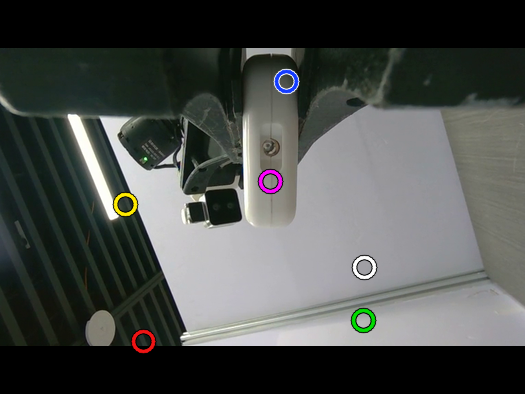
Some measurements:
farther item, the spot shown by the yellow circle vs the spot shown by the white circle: The spot shown by the yellow circle
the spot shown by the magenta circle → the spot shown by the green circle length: 84.4 centimetres
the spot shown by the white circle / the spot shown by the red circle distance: 219.5 centimetres
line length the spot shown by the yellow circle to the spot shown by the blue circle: 292.0 centimetres
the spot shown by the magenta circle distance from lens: 9.1 centimetres
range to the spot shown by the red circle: 238.0 centimetres
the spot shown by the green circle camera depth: 81.3 centimetres
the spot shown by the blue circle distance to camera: 8.6 centimetres
